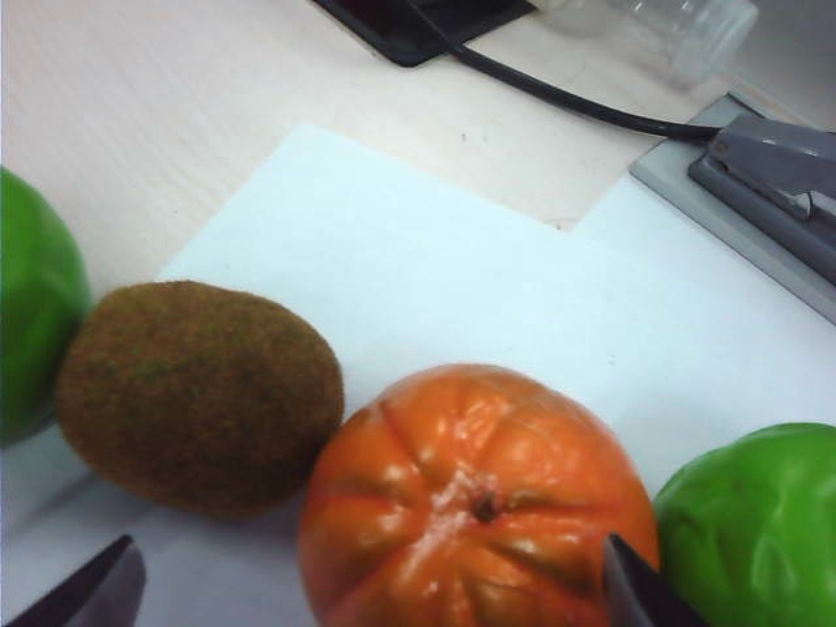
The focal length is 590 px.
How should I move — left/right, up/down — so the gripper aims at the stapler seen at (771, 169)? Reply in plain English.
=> 5.8 inches right and 0.1 inches up to line up with the stapler seen at (771, 169).
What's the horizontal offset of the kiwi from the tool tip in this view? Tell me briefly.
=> 1.7 inches left, roughly.
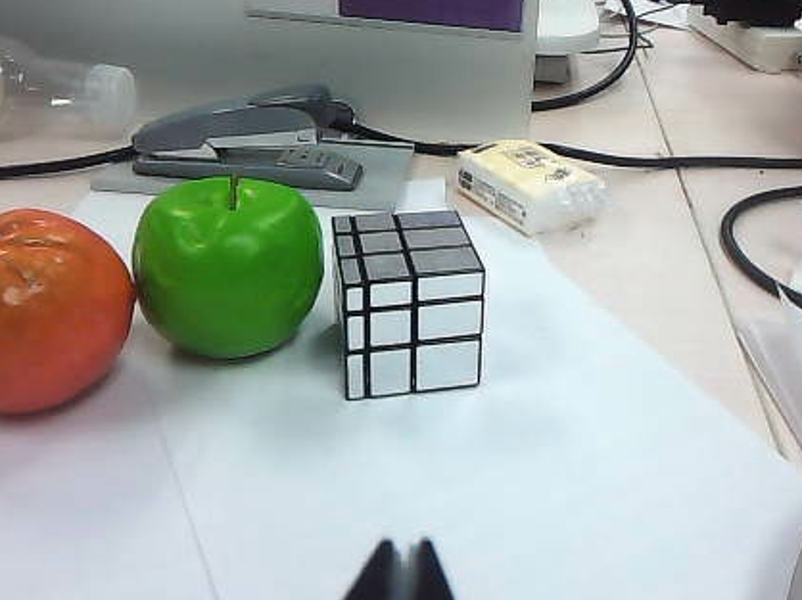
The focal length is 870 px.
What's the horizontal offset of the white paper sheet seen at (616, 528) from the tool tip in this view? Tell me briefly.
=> 2.1 inches right, roughly.
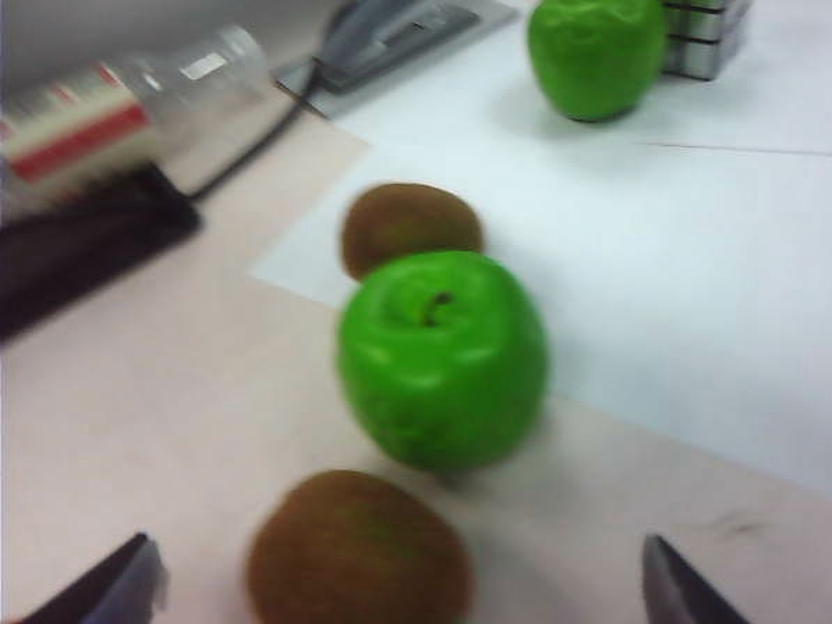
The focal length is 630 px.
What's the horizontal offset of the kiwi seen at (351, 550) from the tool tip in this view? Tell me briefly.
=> 0.9 inches left, roughly.
